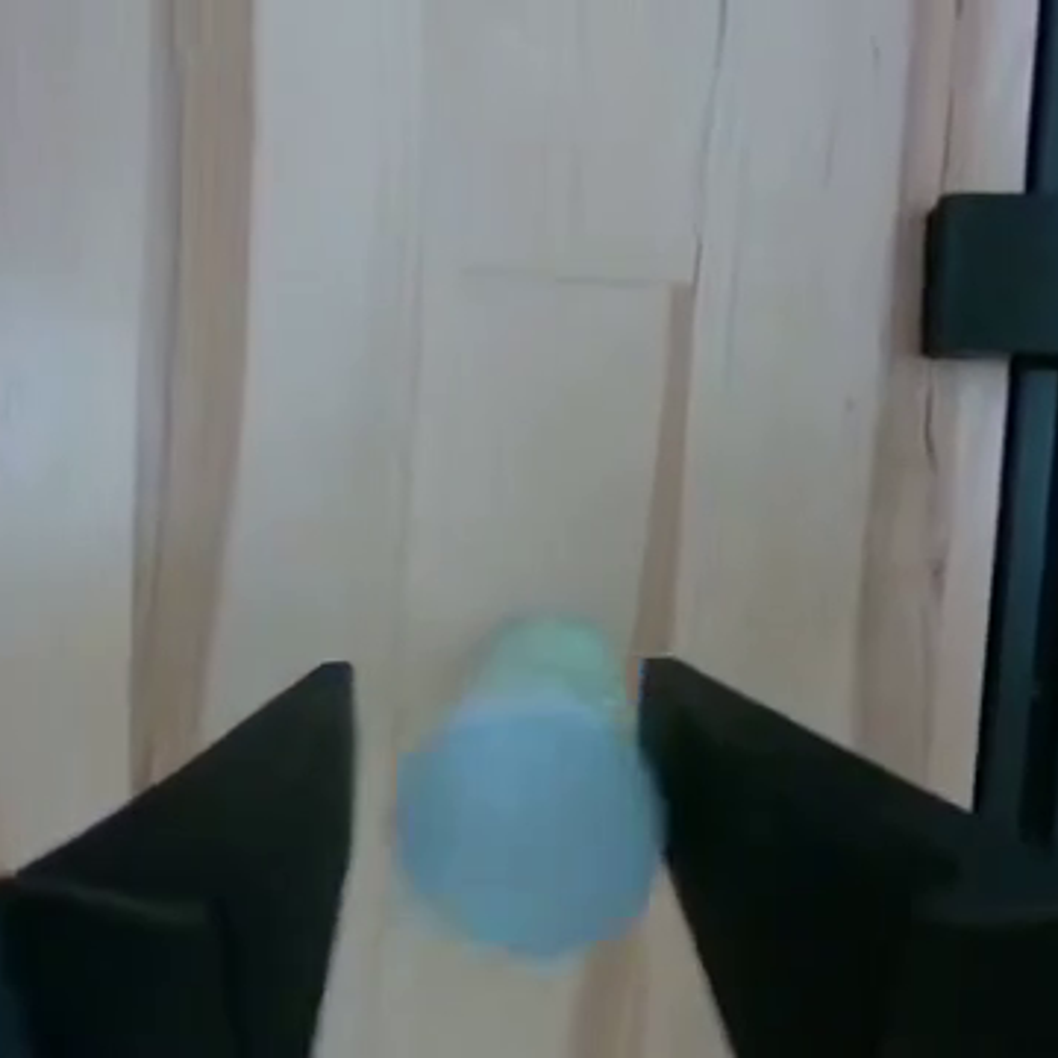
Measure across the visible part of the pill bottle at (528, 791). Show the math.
True size ≈ 2.5 cm
Edge pixels: (397, 826), (644, 762)
Apparent size = √((644 − 397)² + (826 − 762)²) = 255 px
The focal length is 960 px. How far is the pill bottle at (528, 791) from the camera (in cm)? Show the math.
Distance = focal length × true size / apparent size = 960 × 2.5 / 255 = 9.4 cm
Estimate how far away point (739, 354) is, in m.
0.177
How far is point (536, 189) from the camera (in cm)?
17.1
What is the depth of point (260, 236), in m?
0.165
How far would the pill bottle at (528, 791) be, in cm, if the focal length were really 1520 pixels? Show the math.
Distance = focal length × true size / apparent size = 1520 × 2.5 / 255 = 14.9 cm
